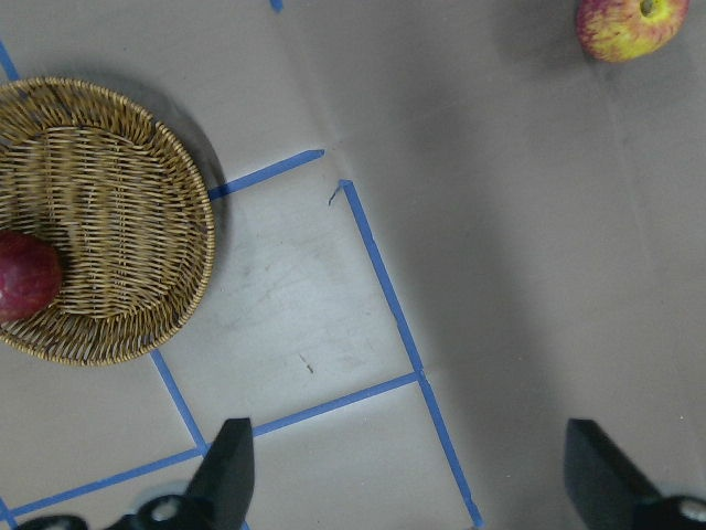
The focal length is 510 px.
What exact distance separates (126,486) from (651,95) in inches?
25.17

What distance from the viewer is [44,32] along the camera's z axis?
1.425 ft

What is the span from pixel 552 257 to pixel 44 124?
18.66 inches

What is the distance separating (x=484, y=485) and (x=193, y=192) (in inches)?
16.32

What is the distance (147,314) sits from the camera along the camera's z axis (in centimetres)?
47.8

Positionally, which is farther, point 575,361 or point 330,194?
point 575,361

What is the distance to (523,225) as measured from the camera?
1.558 ft

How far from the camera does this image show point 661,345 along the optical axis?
1.646ft

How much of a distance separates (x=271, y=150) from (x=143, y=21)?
0.15 metres

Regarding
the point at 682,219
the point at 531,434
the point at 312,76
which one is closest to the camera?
the point at 312,76

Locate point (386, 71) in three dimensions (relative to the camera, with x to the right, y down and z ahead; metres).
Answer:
(0.025, -0.168, 0.445)

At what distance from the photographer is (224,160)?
46.1 centimetres

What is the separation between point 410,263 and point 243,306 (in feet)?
0.55

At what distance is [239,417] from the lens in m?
0.53

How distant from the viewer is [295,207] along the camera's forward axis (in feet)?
1.54

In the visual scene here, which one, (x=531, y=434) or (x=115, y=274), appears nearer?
(x=115, y=274)

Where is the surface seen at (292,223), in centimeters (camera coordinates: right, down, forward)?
(-6.1, -3.7, 47.4)

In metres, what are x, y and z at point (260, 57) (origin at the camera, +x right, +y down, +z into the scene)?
(-0.084, -0.178, 0.442)

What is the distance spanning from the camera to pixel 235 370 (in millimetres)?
508

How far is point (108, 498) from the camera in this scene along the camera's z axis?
1.771 feet

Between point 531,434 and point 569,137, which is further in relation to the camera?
point 531,434

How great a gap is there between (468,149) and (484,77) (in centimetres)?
6.2

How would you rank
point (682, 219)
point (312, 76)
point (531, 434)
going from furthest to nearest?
point (531, 434)
point (682, 219)
point (312, 76)
